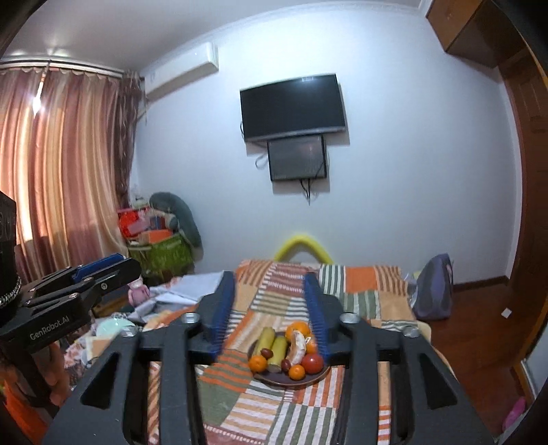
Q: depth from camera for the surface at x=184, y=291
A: 99.0 centimeters
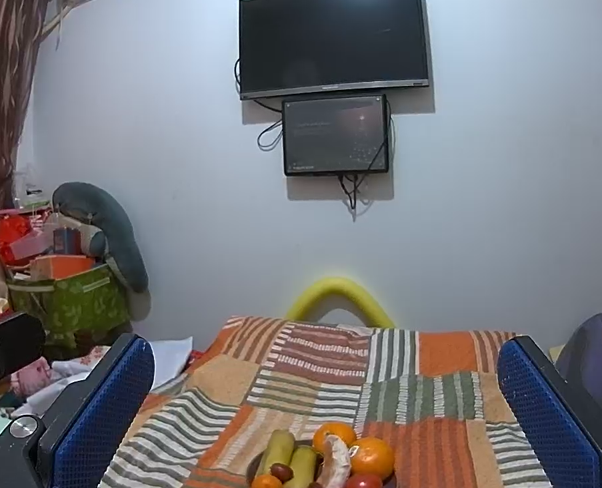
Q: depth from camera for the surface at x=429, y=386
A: 67.9 centimeters
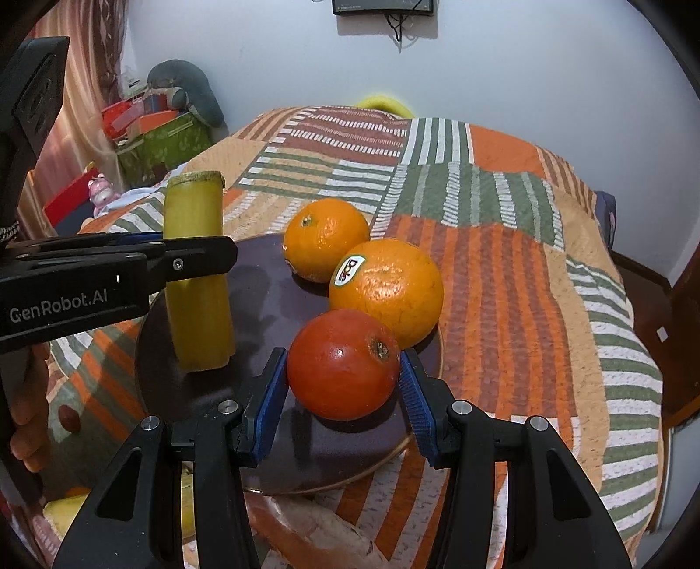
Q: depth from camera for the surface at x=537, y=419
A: 6.1 centimeters
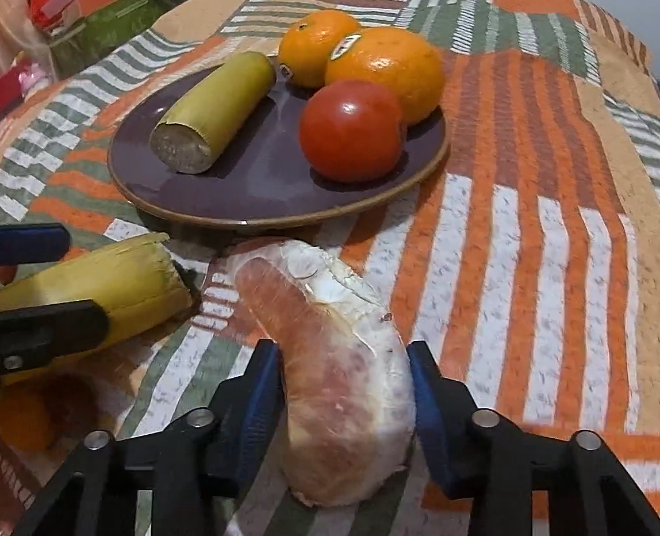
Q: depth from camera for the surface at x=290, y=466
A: 9.5 centimeters
